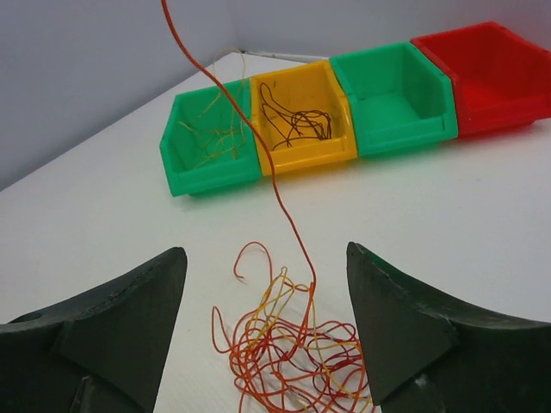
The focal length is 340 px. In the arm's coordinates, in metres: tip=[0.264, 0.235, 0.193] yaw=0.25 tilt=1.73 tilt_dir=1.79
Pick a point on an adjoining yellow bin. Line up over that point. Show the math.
Adjoining yellow bin: at (301, 116)
Where the gripper would land: (314, 399)
Offset right in the image ≈ 0.018 m, ignoring height (the point only appears left of the landing spot because of the viewpoint)
Offset up in the image ≈ 0.394 m
Image right, in the arm's axes = (cos(yaw), sin(yaw)) = (cos(0.25), sin(0.25)) = (0.969, 0.247)
Image up, in the arm's axes = (-sin(yaw), cos(yaw)) = (-0.247, 0.969)
Move = offset right × image right + offset up × image up = 0.018 × (0.969, 0.247) + 0.394 × (-0.247, 0.969) = (-0.080, 0.386) m
Goal = tip + move = (0.264, 0.235) + (-0.080, 0.386) = (0.184, 0.621) m
Length of the move = √((-0.080)² + 0.386²) = 0.394 m
Lined up already (within 0.02 m)? 0.394 ≥ 0.02, so no
